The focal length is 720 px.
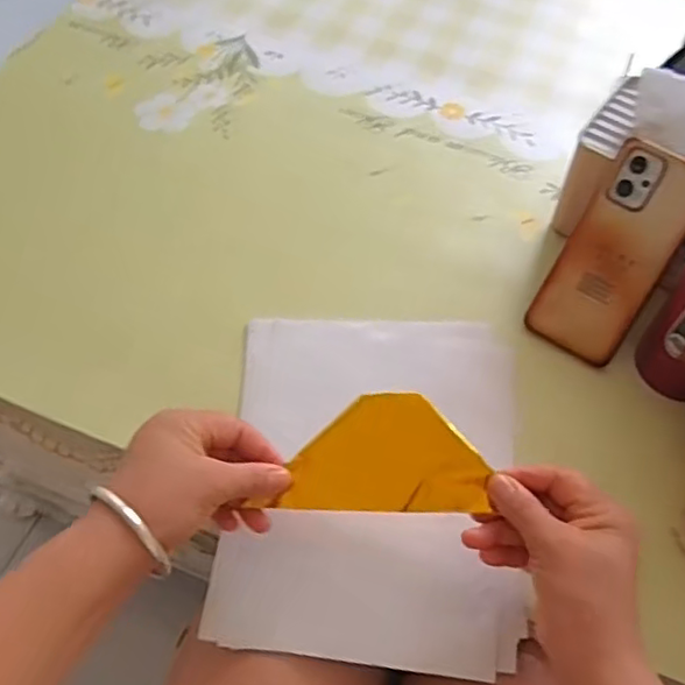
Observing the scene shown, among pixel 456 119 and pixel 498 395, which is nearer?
pixel 498 395

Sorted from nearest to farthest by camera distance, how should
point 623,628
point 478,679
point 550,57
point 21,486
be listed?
point 623,628 → point 478,679 → point 550,57 → point 21,486

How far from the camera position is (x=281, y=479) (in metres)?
0.460

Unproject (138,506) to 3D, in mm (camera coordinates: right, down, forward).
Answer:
(-114, 92, 408)

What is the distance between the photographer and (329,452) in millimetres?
464

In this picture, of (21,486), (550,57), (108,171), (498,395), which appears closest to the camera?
(498,395)

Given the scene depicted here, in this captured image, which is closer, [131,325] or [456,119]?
[131,325]

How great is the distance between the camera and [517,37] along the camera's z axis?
0.806 metres

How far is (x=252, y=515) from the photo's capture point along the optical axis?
46.9 cm

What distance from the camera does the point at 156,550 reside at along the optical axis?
403mm

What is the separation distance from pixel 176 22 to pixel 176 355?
0.400m

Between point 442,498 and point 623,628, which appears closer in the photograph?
point 623,628

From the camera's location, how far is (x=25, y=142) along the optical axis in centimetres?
67.5

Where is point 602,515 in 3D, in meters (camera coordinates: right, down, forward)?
(0.151, 0.101, 0.409)

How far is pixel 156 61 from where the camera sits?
76.5cm

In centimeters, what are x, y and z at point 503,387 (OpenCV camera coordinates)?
(12.4, 3.5, 54.6)

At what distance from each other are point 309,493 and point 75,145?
16.68 inches

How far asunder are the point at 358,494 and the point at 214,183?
0.367 m

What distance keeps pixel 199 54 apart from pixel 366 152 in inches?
8.76

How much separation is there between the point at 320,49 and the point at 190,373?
0.390 m

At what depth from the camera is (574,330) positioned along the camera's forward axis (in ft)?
1.830

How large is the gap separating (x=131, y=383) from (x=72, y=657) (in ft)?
0.881

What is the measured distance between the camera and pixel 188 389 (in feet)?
2.068
